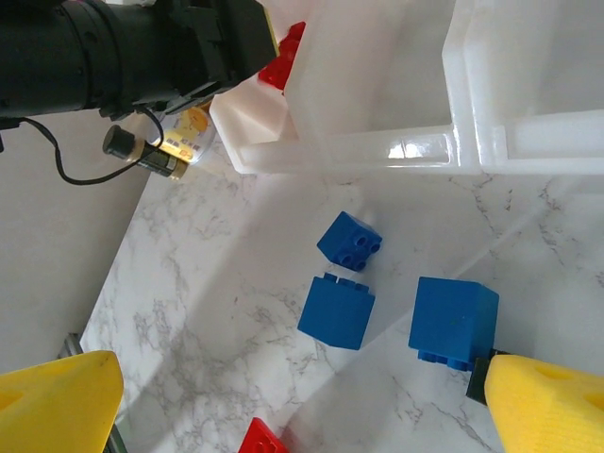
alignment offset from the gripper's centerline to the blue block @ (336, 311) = Right by 2.0 centimetres, down by 7.3 centimetres
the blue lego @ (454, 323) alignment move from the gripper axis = Right by 7.3 centimetres, down by 4.6 centimetres
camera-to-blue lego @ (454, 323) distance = 18.1 centimetres
